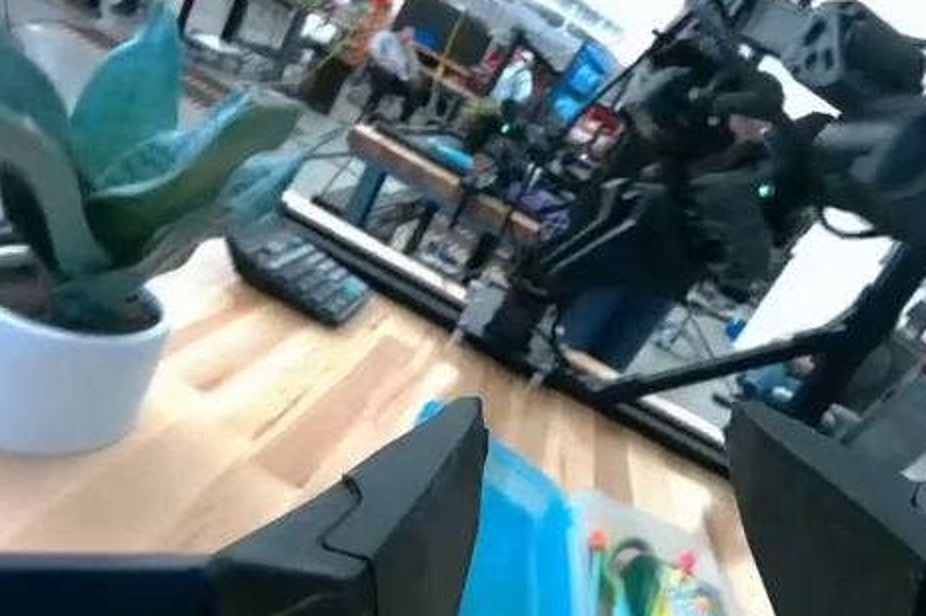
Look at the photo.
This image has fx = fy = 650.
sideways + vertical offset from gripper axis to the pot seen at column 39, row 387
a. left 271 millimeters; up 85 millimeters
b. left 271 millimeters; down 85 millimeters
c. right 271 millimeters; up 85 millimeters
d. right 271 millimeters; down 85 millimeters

b

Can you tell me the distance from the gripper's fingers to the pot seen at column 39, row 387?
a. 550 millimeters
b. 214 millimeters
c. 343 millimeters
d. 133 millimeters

c

